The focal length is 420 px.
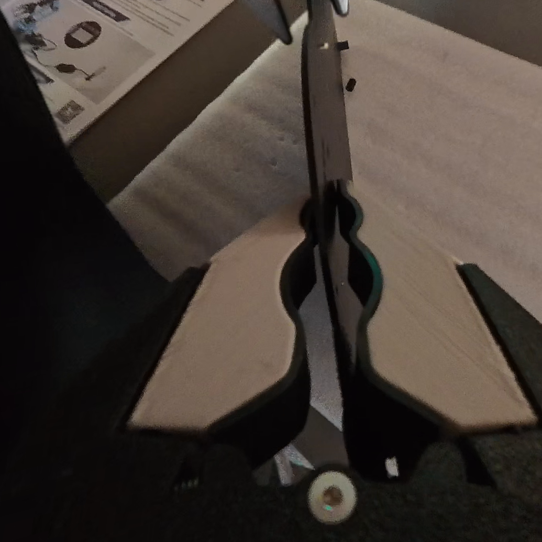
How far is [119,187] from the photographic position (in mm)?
329

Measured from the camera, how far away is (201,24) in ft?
1.222

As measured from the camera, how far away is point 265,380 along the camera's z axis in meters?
0.073

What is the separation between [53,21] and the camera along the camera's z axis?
0.420 metres

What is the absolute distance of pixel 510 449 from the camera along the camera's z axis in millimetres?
59

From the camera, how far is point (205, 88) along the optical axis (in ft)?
1.125

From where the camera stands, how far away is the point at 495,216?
0.242 metres

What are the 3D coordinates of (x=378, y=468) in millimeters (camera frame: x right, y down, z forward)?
(50, 86, 192)

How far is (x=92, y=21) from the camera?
0.407 m

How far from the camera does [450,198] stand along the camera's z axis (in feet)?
0.834

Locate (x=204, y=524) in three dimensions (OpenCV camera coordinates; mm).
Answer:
(-7, 29, 54)
